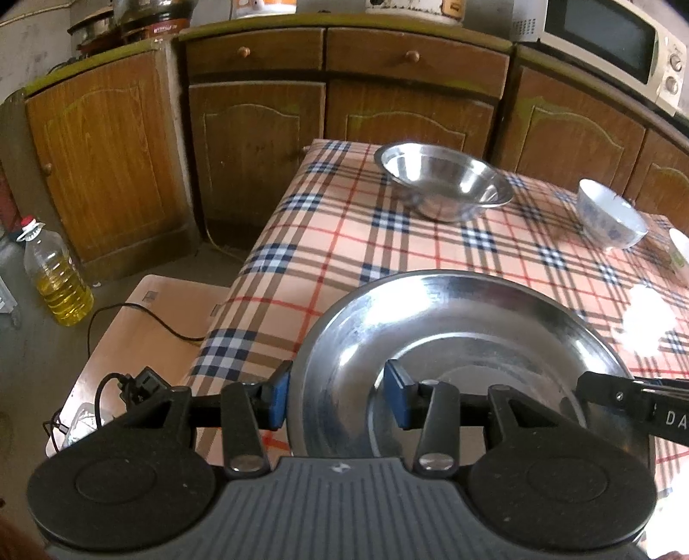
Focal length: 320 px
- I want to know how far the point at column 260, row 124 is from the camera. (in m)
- From where the picture was taken, the point at column 260, row 124 is about 0.68 meters away.
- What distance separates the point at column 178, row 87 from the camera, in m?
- The range from the camera to the point at column 178, row 87 is 0.64 meters.
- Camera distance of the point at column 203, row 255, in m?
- Looking through the camera, the point at column 203, row 255 is about 0.98 meters away.
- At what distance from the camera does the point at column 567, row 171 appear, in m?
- The camera depth at the point at column 567, row 171 is 0.58 meters.
